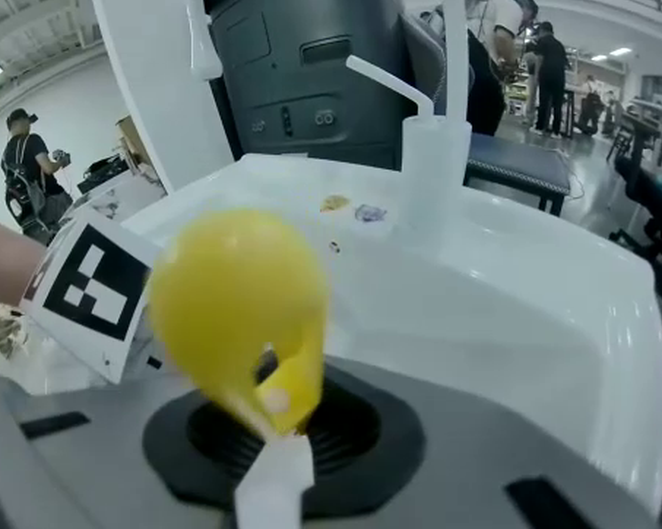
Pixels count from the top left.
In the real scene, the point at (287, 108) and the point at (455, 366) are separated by 64.7 cm, point to point.
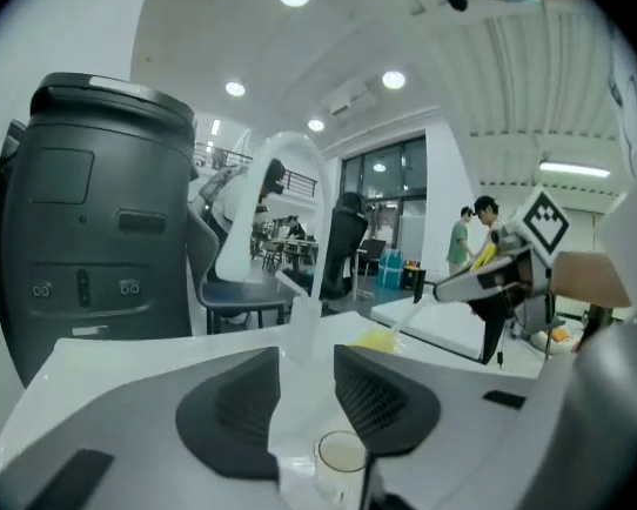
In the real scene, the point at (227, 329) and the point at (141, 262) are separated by 117.1 cm, point to point.
